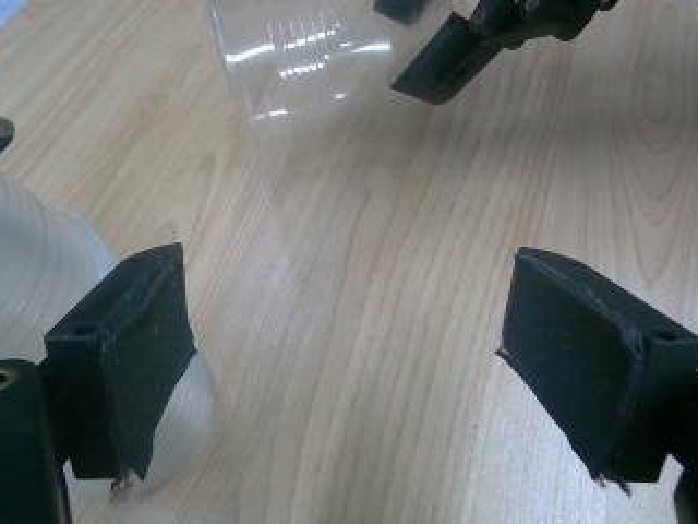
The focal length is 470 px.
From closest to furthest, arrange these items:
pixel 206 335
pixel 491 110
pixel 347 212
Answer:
pixel 206 335, pixel 347 212, pixel 491 110

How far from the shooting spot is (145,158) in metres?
0.269

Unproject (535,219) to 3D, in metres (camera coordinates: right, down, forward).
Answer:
(0.086, -0.020, 0.229)

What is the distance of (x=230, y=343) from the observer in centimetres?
20.5

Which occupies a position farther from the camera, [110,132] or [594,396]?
[110,132]

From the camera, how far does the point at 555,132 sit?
0.842ft

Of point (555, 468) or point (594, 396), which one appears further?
point (555, 468)

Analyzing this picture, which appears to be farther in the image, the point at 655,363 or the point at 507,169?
the point at 507,169

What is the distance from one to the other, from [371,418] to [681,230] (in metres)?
0.159

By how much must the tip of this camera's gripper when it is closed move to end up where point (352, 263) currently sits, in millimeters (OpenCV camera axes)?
(2, -6, 110)

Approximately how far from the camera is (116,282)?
0.264 ft

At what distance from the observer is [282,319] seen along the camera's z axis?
0.210 metres

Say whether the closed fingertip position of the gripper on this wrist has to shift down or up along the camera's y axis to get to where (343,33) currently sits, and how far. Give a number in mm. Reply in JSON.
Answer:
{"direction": "up", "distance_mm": 102}

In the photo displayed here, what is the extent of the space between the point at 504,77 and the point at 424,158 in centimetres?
7.8

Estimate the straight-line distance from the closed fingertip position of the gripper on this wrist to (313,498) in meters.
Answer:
0.100

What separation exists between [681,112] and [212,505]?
289 millimetres

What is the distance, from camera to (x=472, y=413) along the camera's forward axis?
0.184 m

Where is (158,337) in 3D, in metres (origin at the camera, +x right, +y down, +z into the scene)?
(-0.035, 0.014, 0.083)

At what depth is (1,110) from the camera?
30.5 centimetres

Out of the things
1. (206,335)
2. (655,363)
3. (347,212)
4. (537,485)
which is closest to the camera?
(655,363)

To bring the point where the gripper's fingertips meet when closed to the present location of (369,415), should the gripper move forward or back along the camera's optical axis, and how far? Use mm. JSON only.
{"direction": "forward", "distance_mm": 73}

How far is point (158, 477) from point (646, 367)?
0.163 metres

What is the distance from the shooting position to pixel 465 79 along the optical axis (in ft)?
0.639

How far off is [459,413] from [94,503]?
0.145 meters

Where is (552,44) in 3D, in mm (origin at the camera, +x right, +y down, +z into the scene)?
(121, -130, 294)

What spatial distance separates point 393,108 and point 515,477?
19.6 cm

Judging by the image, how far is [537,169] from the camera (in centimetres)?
24.4
